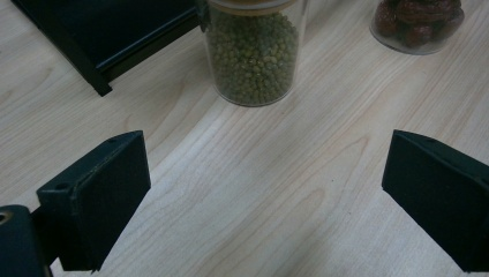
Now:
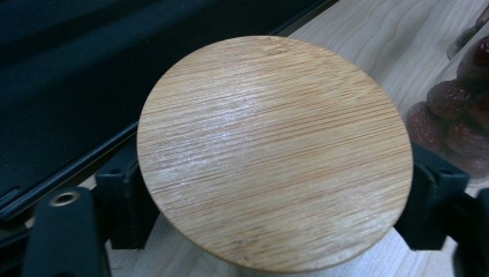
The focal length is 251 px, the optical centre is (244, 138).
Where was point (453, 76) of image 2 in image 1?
out of view
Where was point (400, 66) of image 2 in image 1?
out of view
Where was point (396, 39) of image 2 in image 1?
out of view
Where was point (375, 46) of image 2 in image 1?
out of view
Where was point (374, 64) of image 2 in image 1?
out of view
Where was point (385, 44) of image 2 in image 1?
out of view
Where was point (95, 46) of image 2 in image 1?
out of view
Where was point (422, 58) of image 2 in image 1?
out of view
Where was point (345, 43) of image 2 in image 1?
out of view
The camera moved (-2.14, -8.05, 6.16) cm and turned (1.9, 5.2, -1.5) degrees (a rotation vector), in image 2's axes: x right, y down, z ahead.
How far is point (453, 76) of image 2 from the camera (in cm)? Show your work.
Match in image 1: out of view, so can't triangulate
Depth: about 13.4 cm
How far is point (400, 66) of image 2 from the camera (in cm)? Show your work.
Match in image 1: out of view, so can't triangulate
Depth: about 21.1 cm
